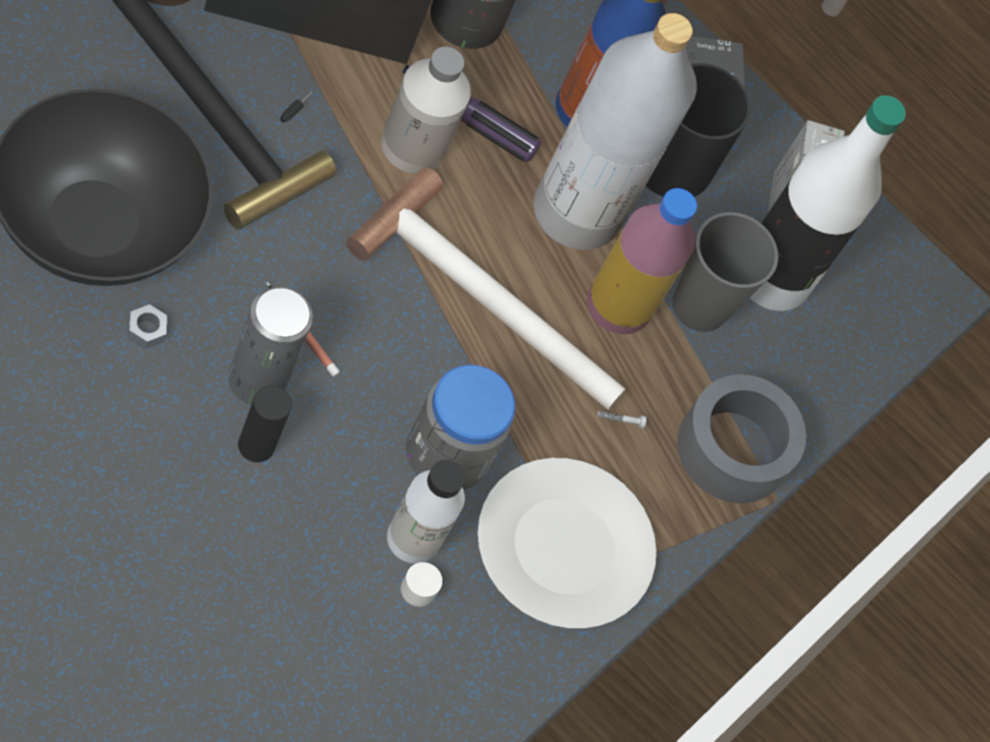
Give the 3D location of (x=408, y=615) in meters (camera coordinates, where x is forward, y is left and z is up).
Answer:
(2.301, 0.075, -0.212)

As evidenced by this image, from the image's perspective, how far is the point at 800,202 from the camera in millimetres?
2394

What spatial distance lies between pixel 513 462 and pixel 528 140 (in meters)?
0.33

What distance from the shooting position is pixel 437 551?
232.6cm

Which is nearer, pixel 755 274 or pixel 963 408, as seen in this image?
pixel 755 274

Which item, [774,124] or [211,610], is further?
[774,124]

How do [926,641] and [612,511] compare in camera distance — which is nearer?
[612,511]

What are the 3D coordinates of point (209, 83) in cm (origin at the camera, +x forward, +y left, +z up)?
(246.7, 26.5, 26.7)

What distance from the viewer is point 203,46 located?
8.242 ft

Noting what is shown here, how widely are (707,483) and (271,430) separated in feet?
1.35

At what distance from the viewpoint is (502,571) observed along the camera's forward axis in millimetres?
2327

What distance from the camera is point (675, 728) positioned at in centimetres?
322.2

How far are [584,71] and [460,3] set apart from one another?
0.14 m

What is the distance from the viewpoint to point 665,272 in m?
2.38

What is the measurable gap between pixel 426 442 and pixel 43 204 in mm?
414

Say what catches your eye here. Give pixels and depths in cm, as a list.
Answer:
- nut [150,317]: 236.1 cm
- jar [462,422]: 227.2 cm

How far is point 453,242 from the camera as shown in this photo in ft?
8.14

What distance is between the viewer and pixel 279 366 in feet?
7.50
